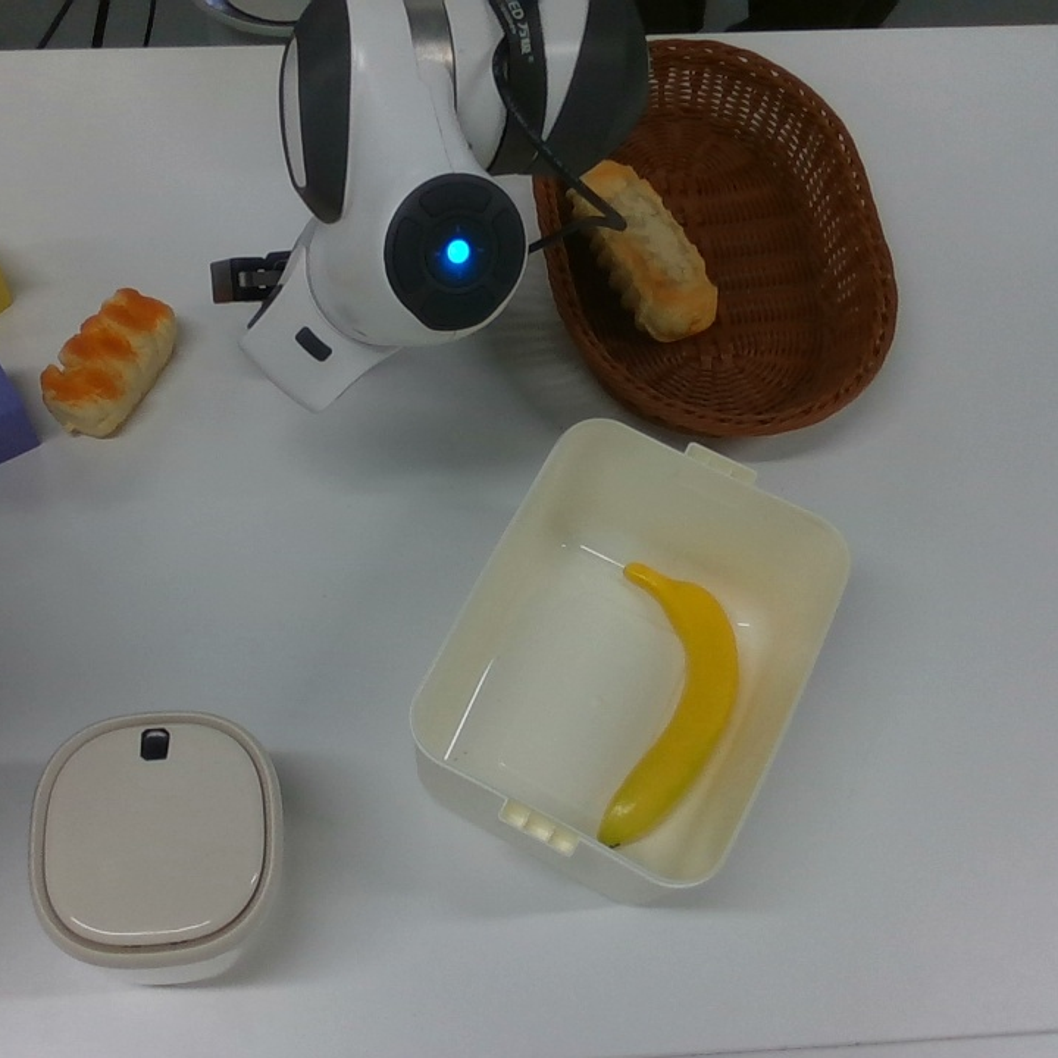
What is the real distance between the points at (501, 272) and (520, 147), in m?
0.083
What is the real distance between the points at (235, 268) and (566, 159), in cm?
24.3
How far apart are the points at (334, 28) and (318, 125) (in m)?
0.044
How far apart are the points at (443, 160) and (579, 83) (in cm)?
9.2
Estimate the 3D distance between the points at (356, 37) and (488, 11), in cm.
6.7
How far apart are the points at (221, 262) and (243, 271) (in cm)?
3.7
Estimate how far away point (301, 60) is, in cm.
62.0
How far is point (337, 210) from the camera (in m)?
0.637
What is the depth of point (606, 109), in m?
0.642
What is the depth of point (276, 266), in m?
0.831
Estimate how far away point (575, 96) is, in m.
0.634
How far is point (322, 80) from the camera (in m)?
0.615
